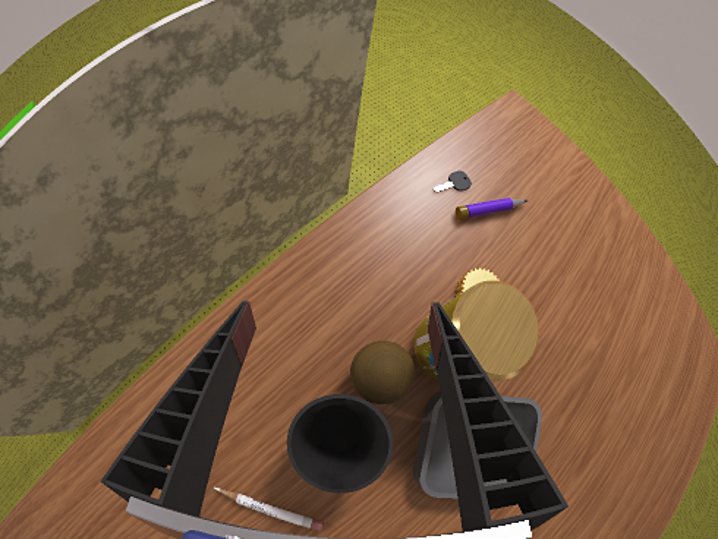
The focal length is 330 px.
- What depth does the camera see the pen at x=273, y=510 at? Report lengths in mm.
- 240 millimetres
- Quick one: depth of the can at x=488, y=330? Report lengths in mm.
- 213 millimetres
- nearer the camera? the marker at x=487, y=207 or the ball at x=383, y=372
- the ball
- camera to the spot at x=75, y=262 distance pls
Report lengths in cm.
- 48.6 centimetres
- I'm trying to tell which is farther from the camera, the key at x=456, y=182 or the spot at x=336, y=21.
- the spot at x=336, y=21
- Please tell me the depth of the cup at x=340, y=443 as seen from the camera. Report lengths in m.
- 0.274 metres
